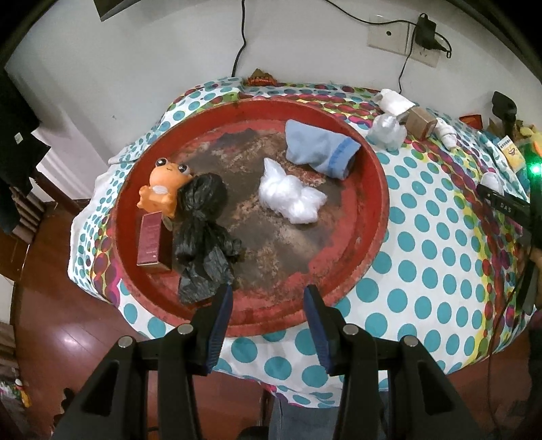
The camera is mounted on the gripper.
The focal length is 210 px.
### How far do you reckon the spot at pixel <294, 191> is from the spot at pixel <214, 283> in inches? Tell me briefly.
4.4 in

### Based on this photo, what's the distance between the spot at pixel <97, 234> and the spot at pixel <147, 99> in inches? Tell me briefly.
Around 15.4 in.

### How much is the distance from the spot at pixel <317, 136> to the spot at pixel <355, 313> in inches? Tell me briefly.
Somewhere around 7.5 in.

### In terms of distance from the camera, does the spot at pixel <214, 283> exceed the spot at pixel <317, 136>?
nope

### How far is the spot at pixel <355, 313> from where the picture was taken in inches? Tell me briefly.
Roughly 6.6 in.

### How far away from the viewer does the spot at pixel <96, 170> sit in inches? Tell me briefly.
28.8 in, roughly.

